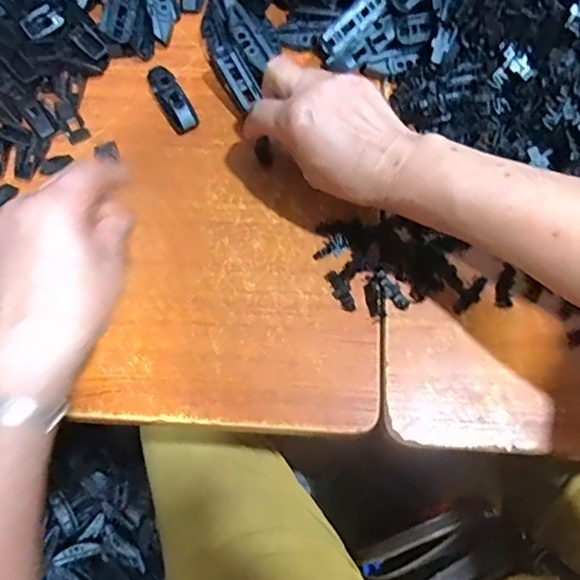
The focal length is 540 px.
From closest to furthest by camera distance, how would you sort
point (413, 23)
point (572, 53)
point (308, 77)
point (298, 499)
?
point (308, 77) < point (572, 53) < point (413, 23) < point (298, 499)

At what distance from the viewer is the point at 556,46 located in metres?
0.412

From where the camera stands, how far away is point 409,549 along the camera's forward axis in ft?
1.571

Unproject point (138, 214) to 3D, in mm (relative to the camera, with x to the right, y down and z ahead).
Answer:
(-123, -61, 443)

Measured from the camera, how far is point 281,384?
1.284 feet

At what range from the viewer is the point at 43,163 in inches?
18.29

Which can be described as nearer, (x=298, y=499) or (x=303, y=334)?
(x=303, y=334)

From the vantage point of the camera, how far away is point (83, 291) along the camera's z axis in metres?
0.292

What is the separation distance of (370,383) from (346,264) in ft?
0.305

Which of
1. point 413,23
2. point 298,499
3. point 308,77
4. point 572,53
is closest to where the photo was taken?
point 308,77

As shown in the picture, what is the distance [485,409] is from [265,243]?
0.668 ft

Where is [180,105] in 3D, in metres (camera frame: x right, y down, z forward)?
(-0.093, -0.157, 0.462)

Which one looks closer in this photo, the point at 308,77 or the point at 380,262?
the point at 308,77

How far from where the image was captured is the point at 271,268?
423 mm

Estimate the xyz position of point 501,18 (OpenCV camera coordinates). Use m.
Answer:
(0.159, -0.204, 0.409)

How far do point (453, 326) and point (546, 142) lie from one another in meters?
0.155

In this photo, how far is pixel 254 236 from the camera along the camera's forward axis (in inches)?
17.07

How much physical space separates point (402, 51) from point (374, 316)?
0.772ft

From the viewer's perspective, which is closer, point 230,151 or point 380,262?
point 380,262

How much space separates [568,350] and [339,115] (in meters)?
0.236

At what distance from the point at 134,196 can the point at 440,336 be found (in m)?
0.267

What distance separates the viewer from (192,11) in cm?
51.5

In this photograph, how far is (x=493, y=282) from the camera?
1.342 feet
